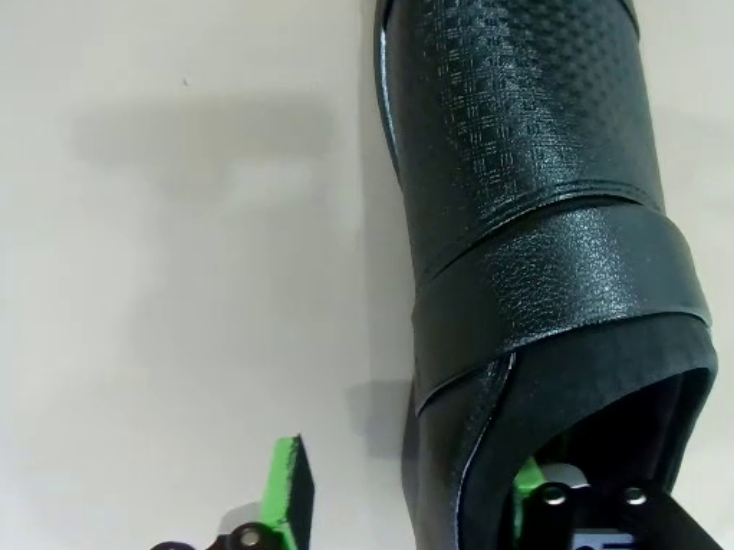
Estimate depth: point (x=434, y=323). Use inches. Depth: 4.4 in.
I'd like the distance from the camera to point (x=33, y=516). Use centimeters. 17.7 cm, roughly.
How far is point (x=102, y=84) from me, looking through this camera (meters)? 0.140 m.
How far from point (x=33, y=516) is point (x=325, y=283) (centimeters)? 16.5 cm
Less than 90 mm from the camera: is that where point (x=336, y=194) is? no
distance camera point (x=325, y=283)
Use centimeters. It's roughly 17.3 cm from the lens.
